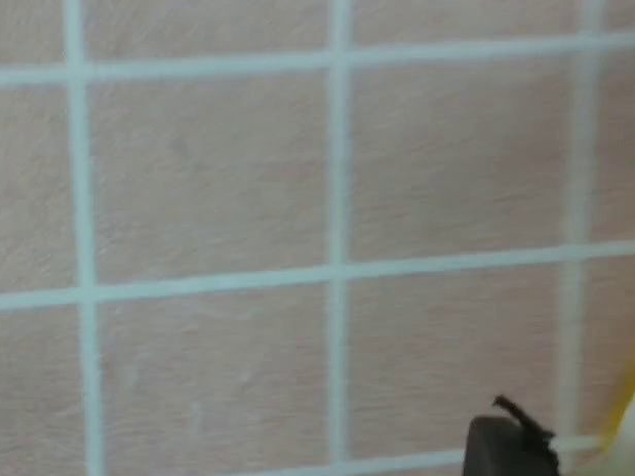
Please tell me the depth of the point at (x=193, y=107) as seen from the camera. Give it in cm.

16.4 cm

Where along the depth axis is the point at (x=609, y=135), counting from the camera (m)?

0.180 m

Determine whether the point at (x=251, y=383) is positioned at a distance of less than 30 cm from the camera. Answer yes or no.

yes

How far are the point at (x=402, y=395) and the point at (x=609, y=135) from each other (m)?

0.063 m

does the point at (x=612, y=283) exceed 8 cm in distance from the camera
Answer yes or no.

yes

